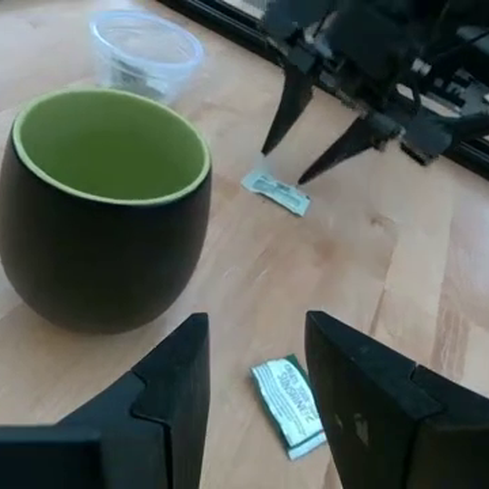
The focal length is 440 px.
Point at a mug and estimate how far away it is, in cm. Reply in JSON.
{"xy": [109, 204], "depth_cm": 16.6}
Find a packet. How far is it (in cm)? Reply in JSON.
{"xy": [291, 400], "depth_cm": 24.9}
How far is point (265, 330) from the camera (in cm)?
28.1
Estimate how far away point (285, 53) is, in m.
0.358
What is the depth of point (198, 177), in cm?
19.1
